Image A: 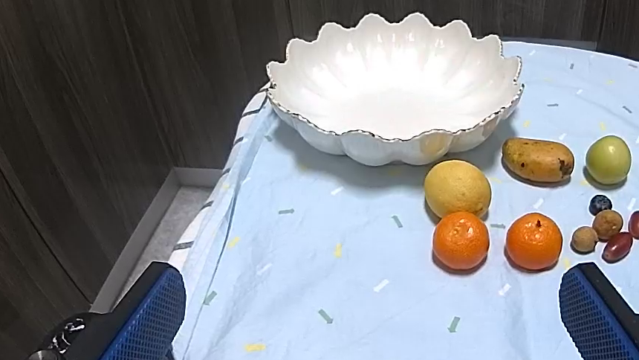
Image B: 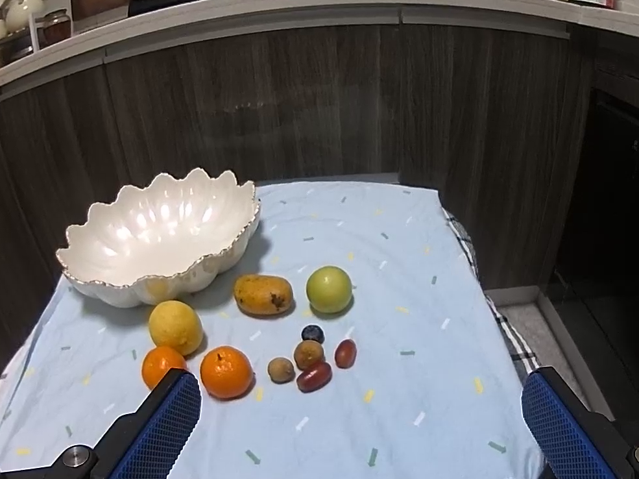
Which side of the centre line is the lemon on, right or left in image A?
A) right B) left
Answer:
A
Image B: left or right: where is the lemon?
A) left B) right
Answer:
A
